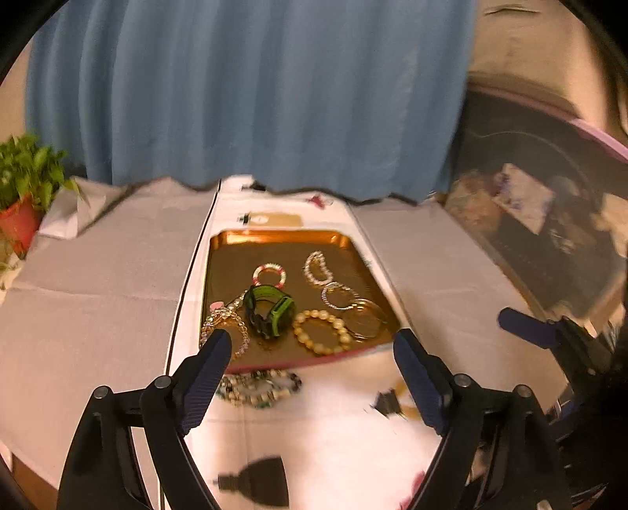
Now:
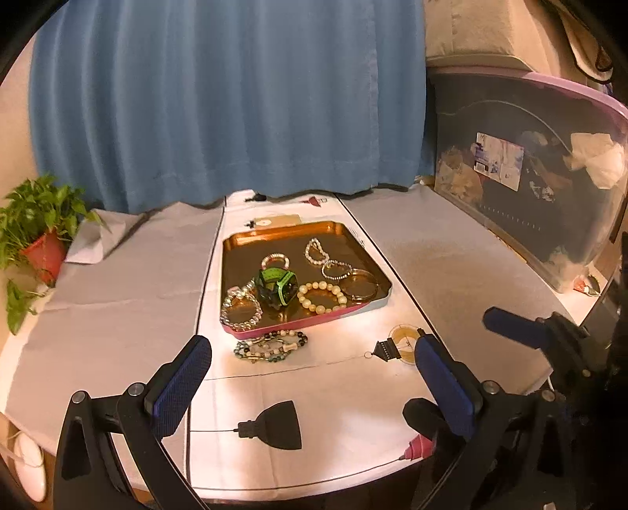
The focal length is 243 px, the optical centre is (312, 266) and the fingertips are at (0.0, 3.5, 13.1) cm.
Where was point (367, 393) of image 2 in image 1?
[363, 452]
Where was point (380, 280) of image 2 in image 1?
[387, 317]
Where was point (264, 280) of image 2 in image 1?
[255, 301]
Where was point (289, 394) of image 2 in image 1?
[276, 447]
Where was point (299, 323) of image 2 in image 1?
[293, 362]
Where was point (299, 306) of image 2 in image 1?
[293, 338]
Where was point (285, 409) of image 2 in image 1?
[272, 464]
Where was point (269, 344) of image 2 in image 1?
[257, 386]
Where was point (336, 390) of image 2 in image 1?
[329, 448]
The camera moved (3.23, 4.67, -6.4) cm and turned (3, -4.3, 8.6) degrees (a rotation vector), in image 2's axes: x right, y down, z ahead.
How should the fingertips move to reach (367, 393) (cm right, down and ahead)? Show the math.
Same point in image 1: (363, 452)
Lens distortion: too large to triangulate
Depth by eye ~ 23.6 cm
Right of the camera ~ 6.2 cm
Down from the camera ~ 14.0 cm
From the fingertips = (right, down, depth) - fingertips = (6.2, 14.0, 23.6) - (0.0, 3.5, 13.1) = (6.2, 10.5, 10.5) cm
Would closing now pinch that exact spot? no
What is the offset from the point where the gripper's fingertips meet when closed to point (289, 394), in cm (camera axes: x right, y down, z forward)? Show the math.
Same point in image 1: (276, 447)
Lens distortion: too large to triangulate
Depth by eye ~ 24.0 cm
Right of the camera ~ -2.5 cm
Down from the camera ~ 14.1 cm
From the fingertips = (right, down, depth) - fingertips = (-2.5, 14.1, 24.0) - (0.0, 3.5, 13.1) = (-2.5, 10.6, 10.9) cm
Would closing now pinch that exact spot? no
